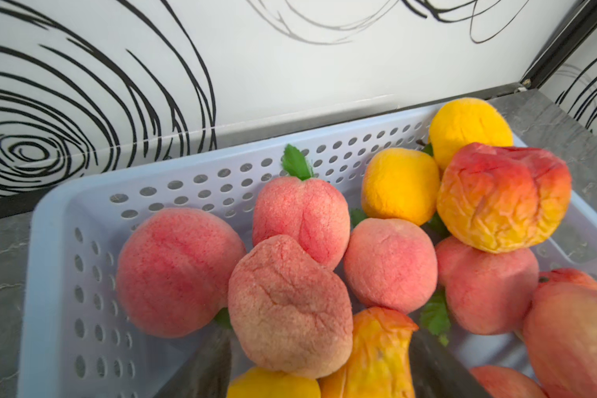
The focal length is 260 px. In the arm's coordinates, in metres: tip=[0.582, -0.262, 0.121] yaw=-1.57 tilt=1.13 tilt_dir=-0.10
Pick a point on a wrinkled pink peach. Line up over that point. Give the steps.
Wrinkled pink peach: at (181, 253)
Going straight down, the gripper lands at: (304, 353)
Gap right in the picture ≈ -0.066 m
Gap up in the picture ≈ 0.042 m
Picture right, in the arm's axes = (cos(yaw), sin(yaw)) = (cos(-1.57), sin(-1.57)) = (0.001, -1.000)
Picture up, in the arm's axes = (-sin(yaw), cos(yaw)) = (1.000, 0.001)
Move = gap right × picture right + gap up × picture up = -0.066 × (0.001, -1.000) + 0.042 × (1.000, 0.001) = (0.042, 0.066) m
Target = tip + move = (0.582, -0.262) + (0.042, 0.066) = (0.624, -0.196) m
Length of the move = √(0.042² + 0.066²) = 0.078 m
Already lined up (within 0.02 m)? 0.078 ≥ 0.02, so no
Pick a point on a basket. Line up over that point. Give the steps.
Basket: at (87, 356)
Going straight down, the gripper lands at: (304, 353)
Gap right in the picture ≈ -0.091 m
Gap up in the picture ≈ -0.002 m
Picture right, in the arm's axes = (cos(yaw), sin(yaw)) = (cos(-1.57), sin(-1.57)) = (0.001, -1.000)
Picture up, in the arm's axes = (-sin(yaw), cos(yaw)) = (1.000, 0.001)
Move = gap right × picture right + gap up × picture up = -0.091 × (0.001, -1.000) + (-0.002) × (1.000, 0.001) = (-0.002, 0.091) m
Target = tip + move = (0.582, -0.262) + (-0.002, 0.091) = (0.580, -0.171) m
Length of the move = √((-0.002)² + 0.091²) = 0.091 m
Already lined up (within 0.02 m)? 0.091 ≥ 0.02, so no
